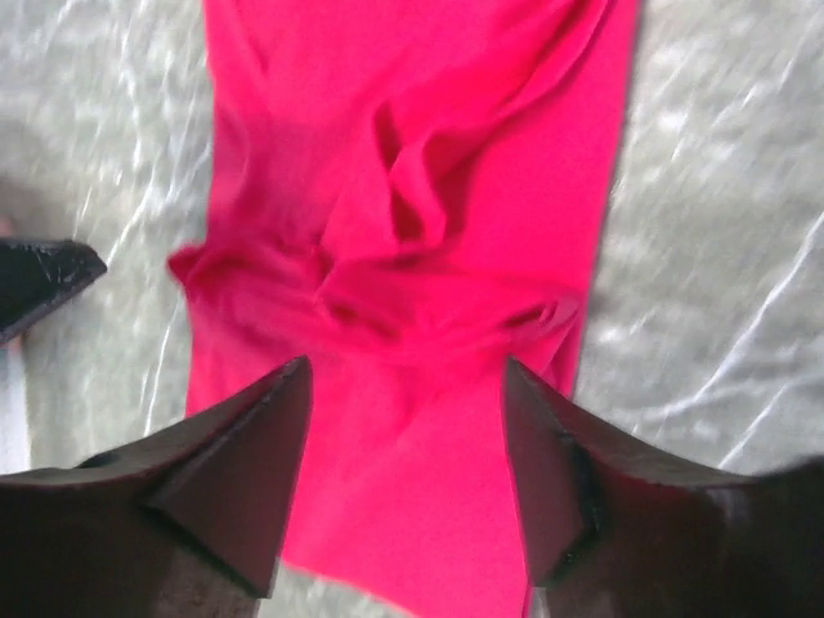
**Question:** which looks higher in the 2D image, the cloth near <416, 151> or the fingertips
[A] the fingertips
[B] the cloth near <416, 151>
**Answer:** B

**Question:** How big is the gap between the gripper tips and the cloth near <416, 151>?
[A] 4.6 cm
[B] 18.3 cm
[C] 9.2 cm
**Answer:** C

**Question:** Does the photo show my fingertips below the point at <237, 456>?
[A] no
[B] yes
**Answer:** A

